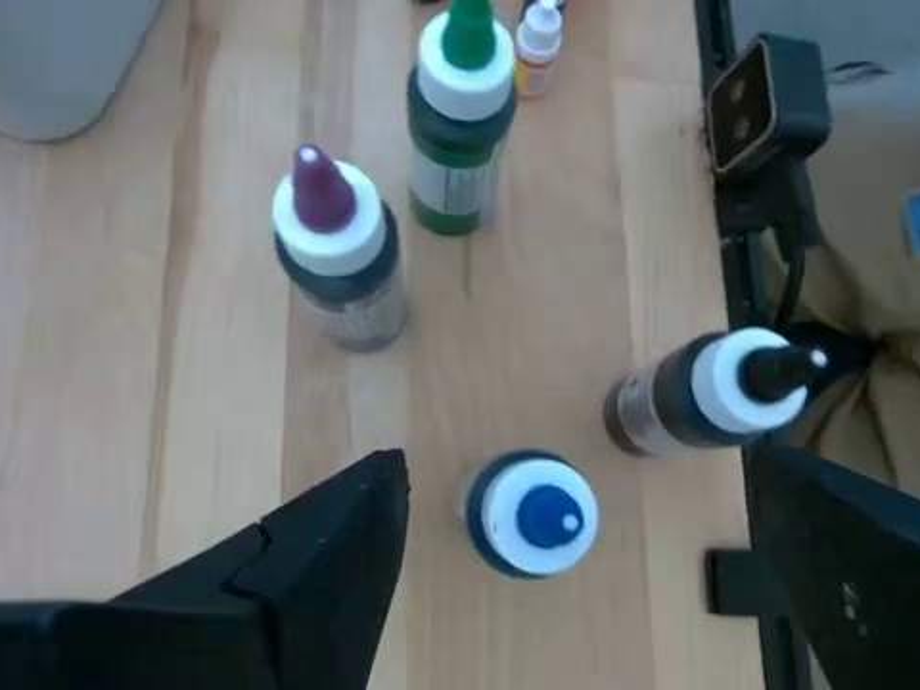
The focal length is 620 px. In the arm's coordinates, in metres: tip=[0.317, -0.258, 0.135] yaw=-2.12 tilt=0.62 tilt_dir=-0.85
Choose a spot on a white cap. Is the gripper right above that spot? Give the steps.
White cap: pixel (464, 92)
Where the gripper would land: (522, 473)
Offset right in the picture ≈ -0.017 m
Offset up in the picture ≈ 0.106 m
Picture right, in the arm's axes = (cos(yaw), sin(yaw)) = (cos(-2.12), sin(-2.12)) = (-0.522, -0.853)
Picture up, in the arm's axes = (-sin(yaw), cos(yaw)) = (0.853, -0.522)
Move = offset right × picture right + offset up × picture up = -0.017 × (-0.522, -0.853) + 0.106 × (0.853, -0.522) = (0.099, -0.041) m
New position = tip + move = (0.317, -0.258) + (0.099, -0.041) = (0.416, -0.299) m
Length of the move = √(0.099² + (-0.041)²) = 0.107 m
Lined up (within 0.02 m)? 0.107 ≥ 0.02, so no
